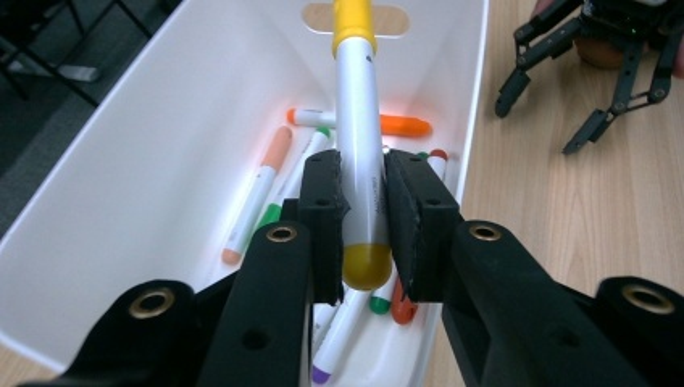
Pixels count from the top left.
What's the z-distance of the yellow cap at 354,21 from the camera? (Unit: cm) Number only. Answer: 14.6
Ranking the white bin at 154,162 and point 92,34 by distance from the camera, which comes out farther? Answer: point 92,34
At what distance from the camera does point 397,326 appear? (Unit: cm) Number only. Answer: 24.4
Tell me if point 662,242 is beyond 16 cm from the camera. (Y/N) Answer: Y.
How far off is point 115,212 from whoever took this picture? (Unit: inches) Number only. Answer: 7.8
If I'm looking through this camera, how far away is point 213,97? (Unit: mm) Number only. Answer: 262
